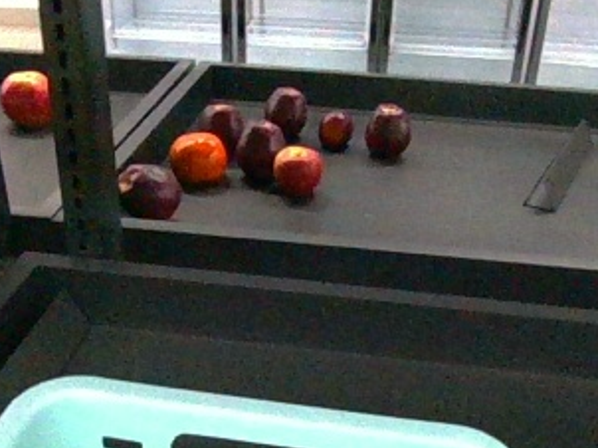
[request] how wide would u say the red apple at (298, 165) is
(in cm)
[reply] 7.2 centimeters.
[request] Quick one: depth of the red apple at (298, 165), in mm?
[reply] 1184 millimeters.
